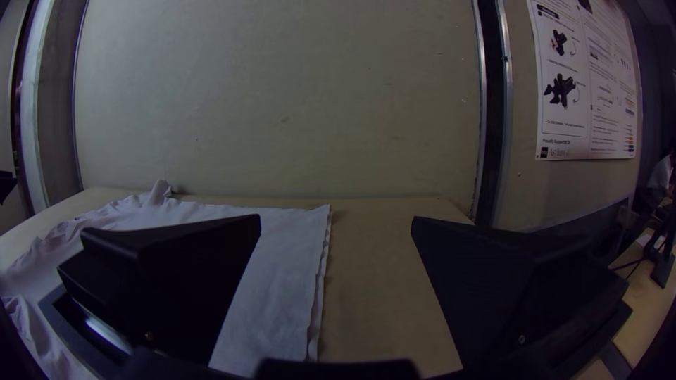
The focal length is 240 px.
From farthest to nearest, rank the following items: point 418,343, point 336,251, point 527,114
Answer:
point 527,114
point 336,251
point 418,343

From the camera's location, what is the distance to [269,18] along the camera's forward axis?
50.1 centimetres

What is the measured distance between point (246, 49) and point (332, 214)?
436 millimetres

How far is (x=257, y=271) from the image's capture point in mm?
281

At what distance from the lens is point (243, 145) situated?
56.3cm

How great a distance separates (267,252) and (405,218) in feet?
0.867

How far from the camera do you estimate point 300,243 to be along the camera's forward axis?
0.357 metres

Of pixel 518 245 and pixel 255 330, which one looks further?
pixel 255 330

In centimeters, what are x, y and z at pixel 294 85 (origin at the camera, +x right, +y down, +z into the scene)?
(-9.7, -17.3, 53.3)

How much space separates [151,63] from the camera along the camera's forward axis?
1.697 feet

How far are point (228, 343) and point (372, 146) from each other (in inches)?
18.99

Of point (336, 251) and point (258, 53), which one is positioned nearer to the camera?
point (336, 251)

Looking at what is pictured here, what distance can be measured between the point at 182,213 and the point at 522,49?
0.959m

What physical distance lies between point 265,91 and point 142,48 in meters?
0.470

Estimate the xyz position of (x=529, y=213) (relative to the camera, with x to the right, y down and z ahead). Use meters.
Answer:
(0.610, 0.169, 0.575)

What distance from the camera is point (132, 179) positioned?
23.32 inches

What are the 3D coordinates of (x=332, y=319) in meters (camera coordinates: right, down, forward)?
(-0.004, 0.166, 0.212)

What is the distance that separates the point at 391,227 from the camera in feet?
1.358

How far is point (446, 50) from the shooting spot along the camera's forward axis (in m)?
0.507

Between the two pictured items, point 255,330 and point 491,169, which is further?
point 491,169

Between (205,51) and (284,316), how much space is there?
2.014 feet

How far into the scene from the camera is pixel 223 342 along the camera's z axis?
6.44 inches

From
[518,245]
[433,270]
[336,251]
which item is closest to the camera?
[518,245]
